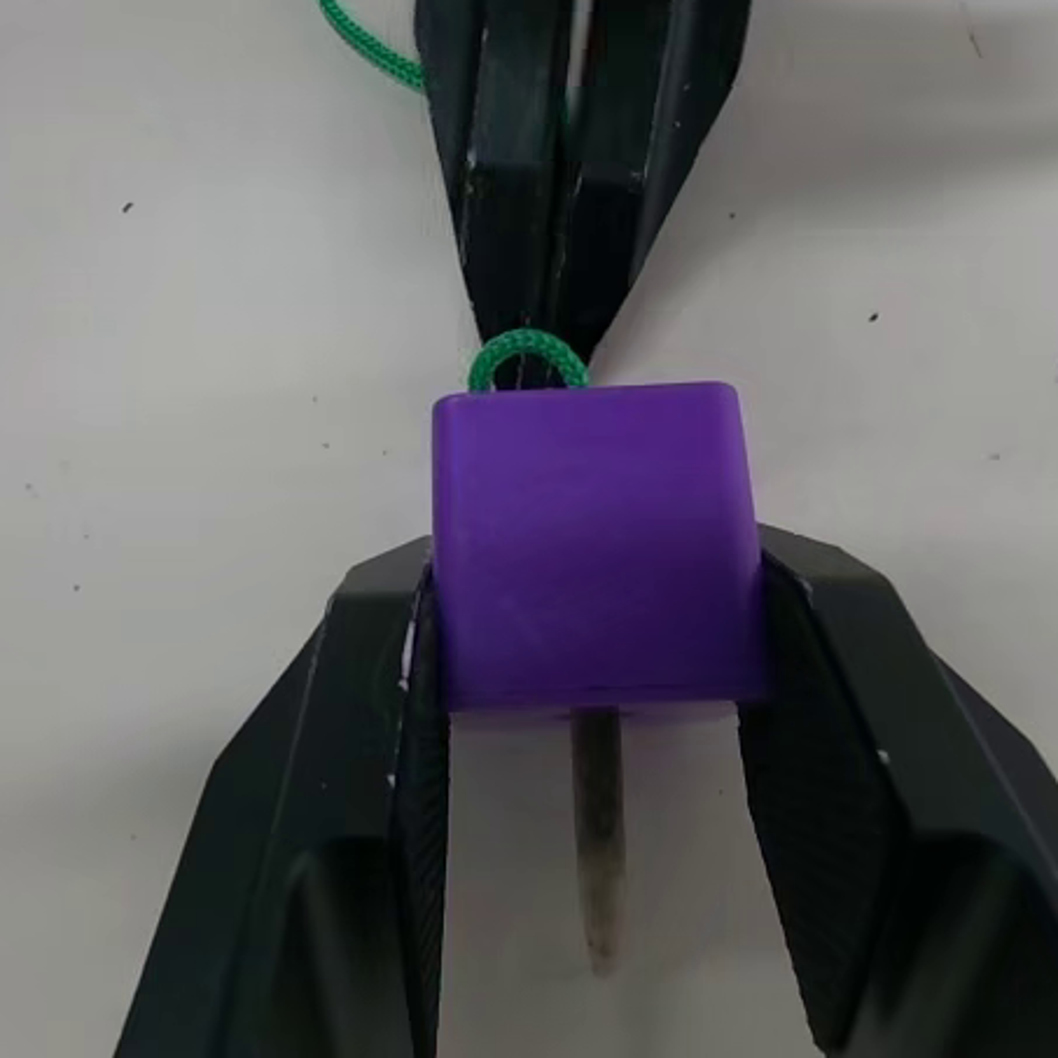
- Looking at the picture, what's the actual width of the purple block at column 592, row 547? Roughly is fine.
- 0.03m
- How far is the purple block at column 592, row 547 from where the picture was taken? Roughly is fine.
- 0.08m
